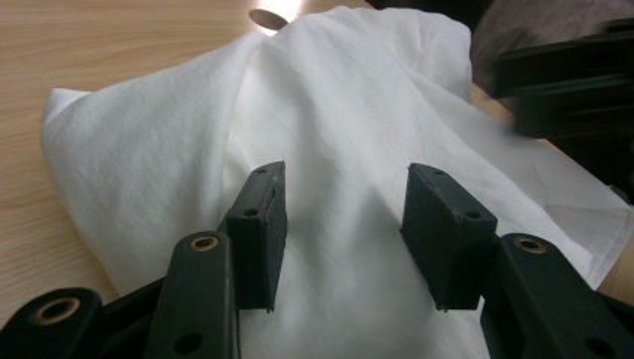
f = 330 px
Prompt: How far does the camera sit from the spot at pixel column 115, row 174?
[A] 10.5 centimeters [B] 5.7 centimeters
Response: A

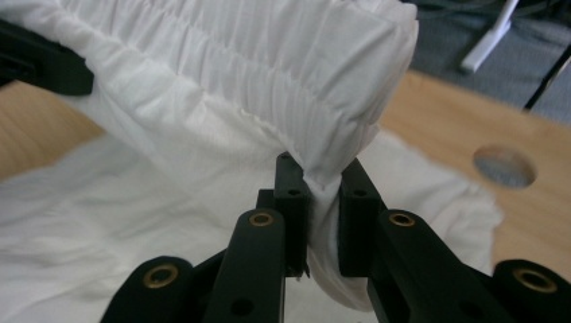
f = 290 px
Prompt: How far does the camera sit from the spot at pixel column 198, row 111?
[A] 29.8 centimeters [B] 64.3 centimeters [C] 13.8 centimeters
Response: C

